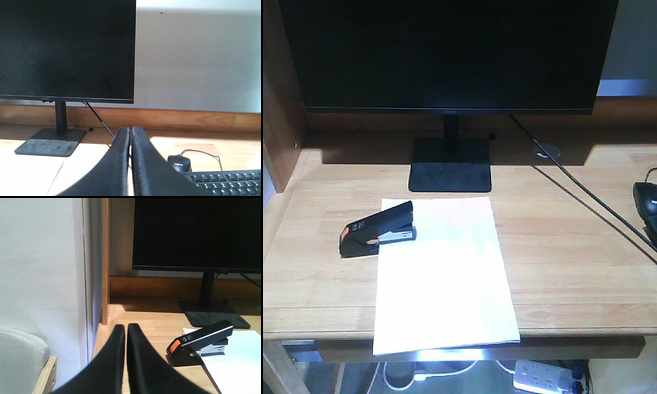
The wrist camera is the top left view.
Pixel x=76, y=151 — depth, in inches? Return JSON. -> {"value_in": 24.9}
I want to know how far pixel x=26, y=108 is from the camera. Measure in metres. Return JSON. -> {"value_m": 0.806}
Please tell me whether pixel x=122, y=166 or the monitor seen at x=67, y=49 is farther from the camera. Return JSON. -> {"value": "monitor seen at x=67, y=49"}
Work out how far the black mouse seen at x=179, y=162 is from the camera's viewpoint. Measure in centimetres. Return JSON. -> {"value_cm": 52.6}
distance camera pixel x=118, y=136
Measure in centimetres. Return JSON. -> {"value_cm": 10.1}
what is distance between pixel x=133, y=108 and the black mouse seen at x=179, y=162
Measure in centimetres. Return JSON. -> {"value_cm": 32.7}
